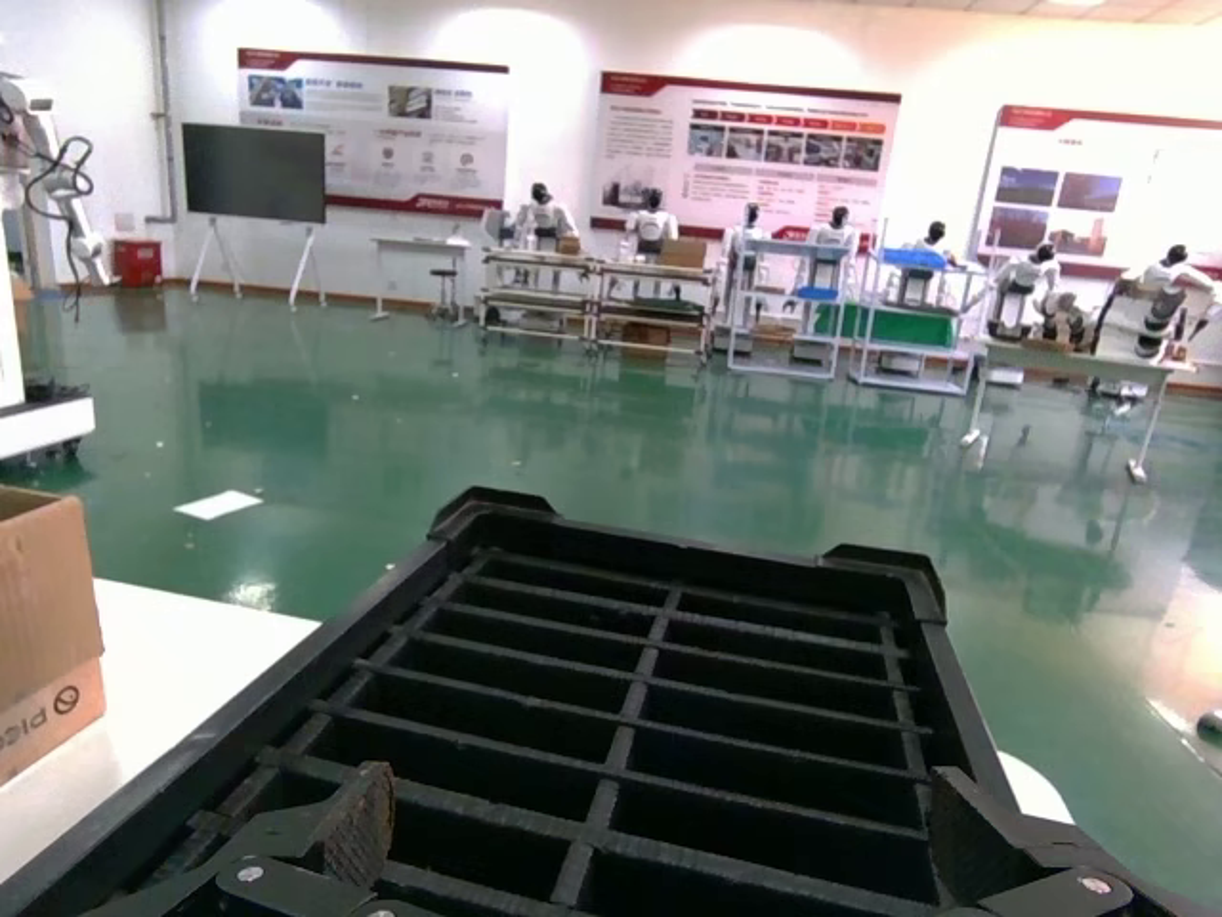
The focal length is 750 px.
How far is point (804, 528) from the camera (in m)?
2.93
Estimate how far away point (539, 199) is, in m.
6.13
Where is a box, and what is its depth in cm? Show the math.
Position in the image: (48, 612)
Edges: (52, 495), (52, 749)
Size in pixels = 749 - 495 = 254 px
Physical size ≈ 17.0 cm
Depth = focal length * physical size / size in pixels = 750 * 17.0 / 254 = 50.2 cm
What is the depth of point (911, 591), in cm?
47.7
